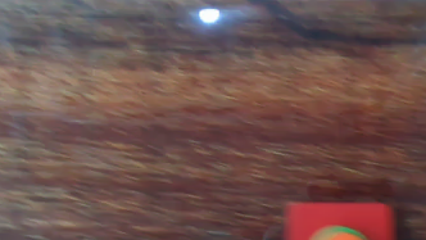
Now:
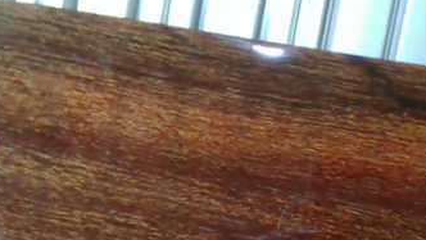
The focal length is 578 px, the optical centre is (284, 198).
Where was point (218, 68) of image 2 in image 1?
[120, 27]
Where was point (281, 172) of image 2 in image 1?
[199, 123]
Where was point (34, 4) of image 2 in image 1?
out of view
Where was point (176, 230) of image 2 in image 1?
[102, 198]
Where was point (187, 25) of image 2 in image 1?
out of view
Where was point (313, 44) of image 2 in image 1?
out of view
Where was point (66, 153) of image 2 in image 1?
out of view
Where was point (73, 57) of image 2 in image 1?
out of view
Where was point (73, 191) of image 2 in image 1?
out of view
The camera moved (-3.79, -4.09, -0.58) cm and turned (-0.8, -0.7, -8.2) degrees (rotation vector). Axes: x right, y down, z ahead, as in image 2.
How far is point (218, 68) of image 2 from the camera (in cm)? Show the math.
In image 1: (120, 27)
Lens distortion: small
Corrected for the turn = (120, 27) rotated by (0.8, 0.7, 8.2) degrees = (153, -2)
Parallax in y = -2 - 68 = -70 px
Pixels from centre = -2 - 198 = -200 px
Depth = (focal length * move down - pixels from centre * move ahead) / parallax = (578 * (-4.09) - (-200) * (-0.58)) / (-70) = (-2364.02 - 116) / (-70) = -2480.02 / (-70) = 35.4 cm
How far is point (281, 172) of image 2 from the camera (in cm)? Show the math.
In image 1: (199, 123)
Lens distortion: small
Corrected for the turn = (199, 123) rotated by (0.8, 0.7, 8.2) degrees = (218, 104)
Parallax in y = 104 - 172 = -68 px
Pixels from centre = 104 - 198 = -94 px
Depth = (focal length * move down - pixels from centre * move ahead) / parallax = (578 * (-4.09) - (-94) * (-0.58)) / (-68) = (-2364.02 - 54.52) / (-68) = -2418.54 / (-68) = 35.6 cm
